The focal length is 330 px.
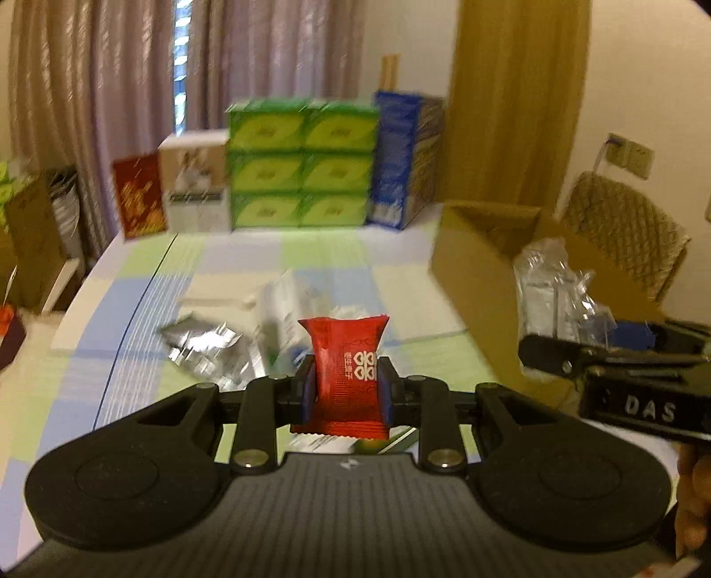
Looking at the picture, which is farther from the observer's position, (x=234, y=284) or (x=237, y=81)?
(x=237, y=81)

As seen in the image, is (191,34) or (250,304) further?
(191,34)

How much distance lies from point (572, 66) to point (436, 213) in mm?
675

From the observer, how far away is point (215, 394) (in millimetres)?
91

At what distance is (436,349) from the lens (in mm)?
407

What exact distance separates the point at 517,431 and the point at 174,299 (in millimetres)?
474

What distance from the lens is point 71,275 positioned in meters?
0.98

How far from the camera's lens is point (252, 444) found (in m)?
0.07

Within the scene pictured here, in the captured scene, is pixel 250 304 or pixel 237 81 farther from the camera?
pixel 237 81

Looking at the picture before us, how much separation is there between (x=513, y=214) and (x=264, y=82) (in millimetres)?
1228

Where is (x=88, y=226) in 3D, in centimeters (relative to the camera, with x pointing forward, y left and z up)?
(123.3, 127.2, 27.6)

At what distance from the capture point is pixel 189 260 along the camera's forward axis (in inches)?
20.47

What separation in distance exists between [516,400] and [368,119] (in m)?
0.55

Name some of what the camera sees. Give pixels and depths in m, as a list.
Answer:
- red candy packet (345, 374): 0.139 m

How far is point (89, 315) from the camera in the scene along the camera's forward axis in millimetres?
378

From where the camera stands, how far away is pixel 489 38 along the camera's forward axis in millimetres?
597

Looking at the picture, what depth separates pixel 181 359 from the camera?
325mm

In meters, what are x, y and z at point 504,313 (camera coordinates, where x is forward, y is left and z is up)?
(0.346, -0.175, -0.034)
